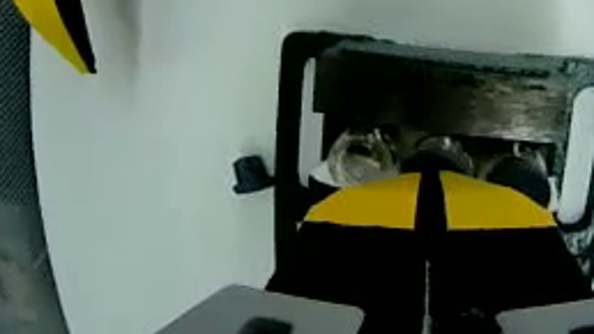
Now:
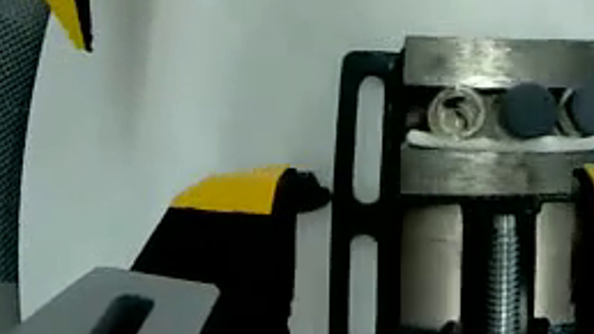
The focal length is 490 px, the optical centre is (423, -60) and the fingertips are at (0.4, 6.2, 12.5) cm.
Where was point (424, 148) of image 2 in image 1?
[333, 183]
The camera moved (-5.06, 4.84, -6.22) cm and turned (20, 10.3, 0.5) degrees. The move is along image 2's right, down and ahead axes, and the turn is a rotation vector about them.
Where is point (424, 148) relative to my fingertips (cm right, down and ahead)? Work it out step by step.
In image 1: (333, 183)
Lens distortion: significant, but it mostly cancels in the depth
Without the rotation = (333, 183) rotated by (-20, -10.3, -0.5) degrees = (196, 484)
Disparity in y = 484 - 148 = 336 px
Pixels from centre = 484 - (-60) = 544 px
Depth = (focal length · move down - pixels from centre · move ahead) / disparity = (490 · 4.84 - 544 · (-6.22)) / 336 = (2371.6 - (-3383.68)) / 336 = 5755.28 / 336 = 17.1 cm
Right of the camera ≈ 0.0 cm
Down from the camera ≈ 7.7 cm
From the fingertips = (right, down, depth) - fingertips = (0.0, 7.7, 17.1) - (0.4, 6.2, 12.5) = (-0.4, 1.5, 4.6) cm
Between the fingers? no
